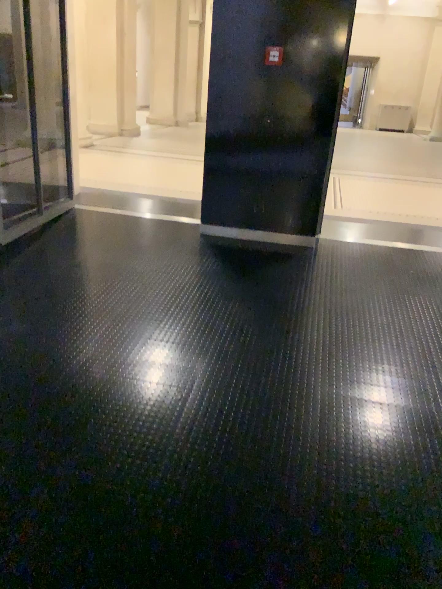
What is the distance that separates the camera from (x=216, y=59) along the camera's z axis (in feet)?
12.7

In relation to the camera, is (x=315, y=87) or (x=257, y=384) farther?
(x=315, y=87)

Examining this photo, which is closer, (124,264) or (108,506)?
(108,506)

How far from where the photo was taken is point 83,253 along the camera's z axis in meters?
3.82

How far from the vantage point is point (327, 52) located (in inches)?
146

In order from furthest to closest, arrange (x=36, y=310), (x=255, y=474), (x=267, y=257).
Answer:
(x=267, y=257), (x=36, y=310), (x=255, y=474)

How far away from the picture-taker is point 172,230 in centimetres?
443

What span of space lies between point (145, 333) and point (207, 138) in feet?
6.59

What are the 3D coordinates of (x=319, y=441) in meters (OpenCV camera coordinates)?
(0.42, 0.65, 2.08)

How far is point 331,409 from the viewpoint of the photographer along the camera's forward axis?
228 cm

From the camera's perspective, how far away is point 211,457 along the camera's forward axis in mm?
1953

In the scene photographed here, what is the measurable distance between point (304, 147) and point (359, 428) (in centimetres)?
255

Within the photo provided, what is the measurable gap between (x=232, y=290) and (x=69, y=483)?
184cm

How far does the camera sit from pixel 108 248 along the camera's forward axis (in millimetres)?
3938

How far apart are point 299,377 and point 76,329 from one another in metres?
1.28

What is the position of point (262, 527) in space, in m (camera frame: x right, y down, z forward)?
(0.15, 0.82, 1.69)

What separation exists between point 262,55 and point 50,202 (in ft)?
7.73

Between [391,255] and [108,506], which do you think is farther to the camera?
[391,255]

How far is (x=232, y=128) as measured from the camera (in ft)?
13.2

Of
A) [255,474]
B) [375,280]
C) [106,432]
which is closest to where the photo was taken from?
[255,474]

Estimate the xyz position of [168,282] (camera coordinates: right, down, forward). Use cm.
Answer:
(-36, -4, 341)

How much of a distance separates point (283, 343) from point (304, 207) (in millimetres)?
1817

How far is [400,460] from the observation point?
202cm
